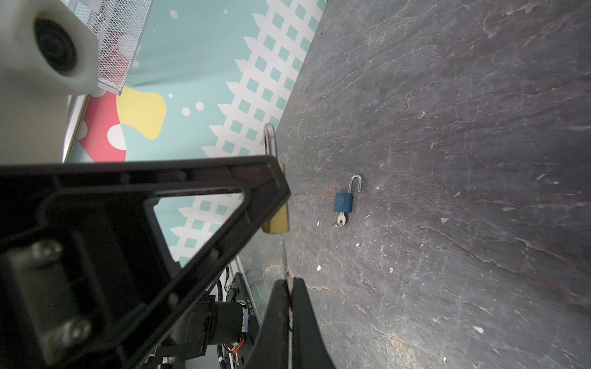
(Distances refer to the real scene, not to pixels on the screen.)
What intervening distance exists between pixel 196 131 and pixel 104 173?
1.813 ft

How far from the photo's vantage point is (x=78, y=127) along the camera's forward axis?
0.457m

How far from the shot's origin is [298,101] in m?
0.509

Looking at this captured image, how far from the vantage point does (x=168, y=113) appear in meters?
0.525

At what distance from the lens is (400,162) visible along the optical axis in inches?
9.39

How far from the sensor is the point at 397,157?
243 mm

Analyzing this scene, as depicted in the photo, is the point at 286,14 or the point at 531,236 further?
the point at 286,14

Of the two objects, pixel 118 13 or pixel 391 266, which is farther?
pixel 118 13

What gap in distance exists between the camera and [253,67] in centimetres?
58.3

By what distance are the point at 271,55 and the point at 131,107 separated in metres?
0.379

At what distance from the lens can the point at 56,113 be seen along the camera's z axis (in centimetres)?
9.4

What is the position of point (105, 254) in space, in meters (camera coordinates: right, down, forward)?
(-0.058, 0.023, 0.065)

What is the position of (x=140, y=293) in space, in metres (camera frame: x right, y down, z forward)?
(-0.050, 0.037, 0.070)

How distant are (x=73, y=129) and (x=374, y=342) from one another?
0.645m

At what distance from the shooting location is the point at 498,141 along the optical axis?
171 millimetres

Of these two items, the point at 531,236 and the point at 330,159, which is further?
the point at 330,159

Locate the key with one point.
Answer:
(285, 255)

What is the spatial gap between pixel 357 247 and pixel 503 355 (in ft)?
0.436
